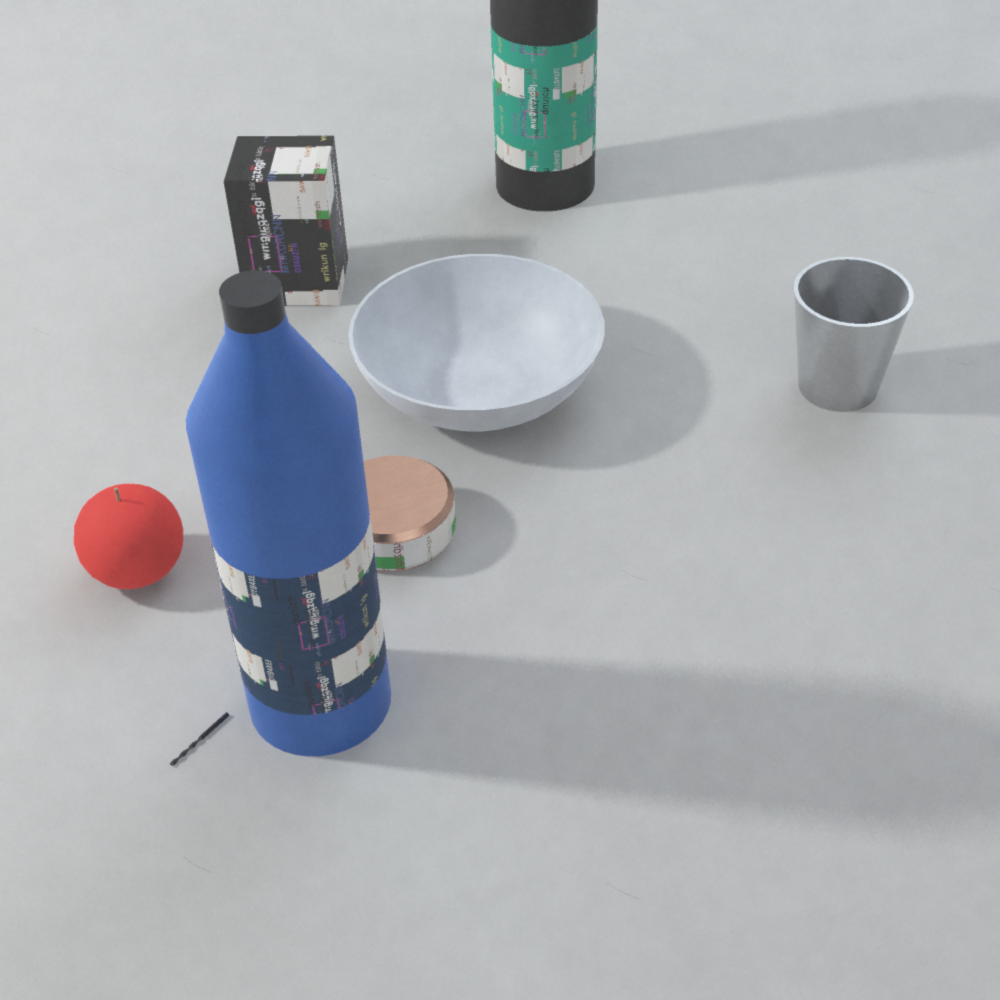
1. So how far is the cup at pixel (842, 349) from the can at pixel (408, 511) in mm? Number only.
329
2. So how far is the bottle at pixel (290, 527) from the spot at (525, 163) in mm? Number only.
614
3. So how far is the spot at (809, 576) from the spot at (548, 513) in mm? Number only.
183
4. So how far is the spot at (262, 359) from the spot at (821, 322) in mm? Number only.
477
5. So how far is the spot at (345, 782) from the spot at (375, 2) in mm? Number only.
1009
